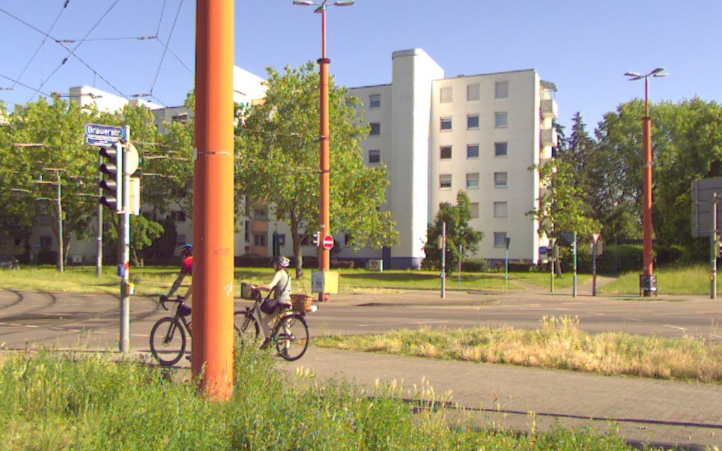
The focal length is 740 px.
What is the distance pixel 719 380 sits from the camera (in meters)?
10.1

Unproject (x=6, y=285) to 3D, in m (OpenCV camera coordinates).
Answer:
(-17.89, 2.86, 35.08)

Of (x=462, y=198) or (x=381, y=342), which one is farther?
(x=462, y=198)

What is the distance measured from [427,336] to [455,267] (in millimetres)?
50415

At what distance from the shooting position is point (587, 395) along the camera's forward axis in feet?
28.4

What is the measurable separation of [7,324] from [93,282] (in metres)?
22.3

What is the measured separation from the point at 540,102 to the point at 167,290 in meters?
69.2

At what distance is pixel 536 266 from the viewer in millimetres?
64535

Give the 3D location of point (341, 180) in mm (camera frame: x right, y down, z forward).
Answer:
(-1558, -3220, 55890)

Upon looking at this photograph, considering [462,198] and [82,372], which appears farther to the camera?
[462,198]

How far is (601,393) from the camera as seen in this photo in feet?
29.2

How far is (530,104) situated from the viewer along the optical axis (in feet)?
240

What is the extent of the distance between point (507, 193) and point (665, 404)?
65.8 metres

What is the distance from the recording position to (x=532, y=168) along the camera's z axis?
245 ft

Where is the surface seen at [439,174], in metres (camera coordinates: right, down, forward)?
(7.49, -4.90, 75.55)

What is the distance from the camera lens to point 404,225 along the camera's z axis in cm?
7209

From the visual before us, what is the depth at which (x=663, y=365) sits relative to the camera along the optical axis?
11.0 meters

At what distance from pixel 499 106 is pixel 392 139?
10678 millimetres

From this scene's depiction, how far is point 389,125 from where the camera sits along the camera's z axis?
240ft

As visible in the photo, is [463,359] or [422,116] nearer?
[463,359]

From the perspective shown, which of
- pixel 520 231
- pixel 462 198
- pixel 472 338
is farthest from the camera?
pixel 520 231

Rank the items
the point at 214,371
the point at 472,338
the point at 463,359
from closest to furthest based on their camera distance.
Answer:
the point at 214,371 → the point at 463,359 → the point at 472,338

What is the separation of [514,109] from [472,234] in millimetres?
17111
